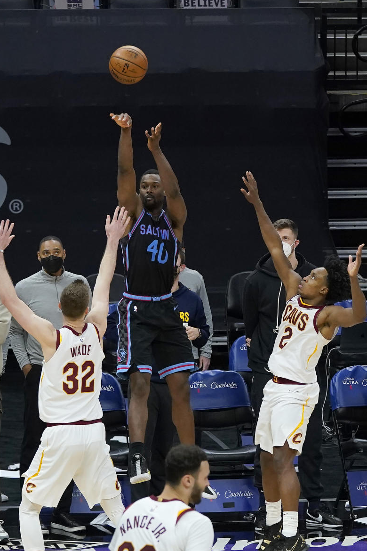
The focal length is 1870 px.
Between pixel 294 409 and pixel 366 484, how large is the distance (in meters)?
2.72

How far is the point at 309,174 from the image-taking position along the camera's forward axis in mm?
22216

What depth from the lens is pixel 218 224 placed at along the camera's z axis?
22239 mm

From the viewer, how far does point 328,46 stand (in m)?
26.4

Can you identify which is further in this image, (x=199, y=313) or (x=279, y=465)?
(x=199, y=313)

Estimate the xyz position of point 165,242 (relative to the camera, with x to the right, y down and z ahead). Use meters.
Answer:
(-0.12, -0.23, 12.94)

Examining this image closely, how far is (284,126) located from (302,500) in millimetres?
8267

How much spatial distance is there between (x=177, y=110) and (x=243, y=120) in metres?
0.80

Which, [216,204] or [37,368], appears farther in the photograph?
[216,204]

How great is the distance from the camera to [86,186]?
72.4ft

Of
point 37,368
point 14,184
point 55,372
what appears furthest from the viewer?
point 14,184

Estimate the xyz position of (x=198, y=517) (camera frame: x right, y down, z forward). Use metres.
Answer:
(0.06, 0.94, 7.25)

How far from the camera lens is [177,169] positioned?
22.2m

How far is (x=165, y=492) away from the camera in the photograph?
7.60 metres

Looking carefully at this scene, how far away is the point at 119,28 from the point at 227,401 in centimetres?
781

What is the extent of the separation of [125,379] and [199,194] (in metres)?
8.58

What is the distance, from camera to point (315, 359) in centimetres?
1229

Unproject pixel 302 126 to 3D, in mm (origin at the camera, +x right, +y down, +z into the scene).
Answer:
(1412, -1764, 22233)

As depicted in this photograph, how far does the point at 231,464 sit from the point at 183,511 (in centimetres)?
706

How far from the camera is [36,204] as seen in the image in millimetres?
21898

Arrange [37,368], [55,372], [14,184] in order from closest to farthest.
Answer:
[55,372], [37,368], [14,184]

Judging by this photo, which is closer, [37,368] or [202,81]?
[37,368]

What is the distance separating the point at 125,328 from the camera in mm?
12880
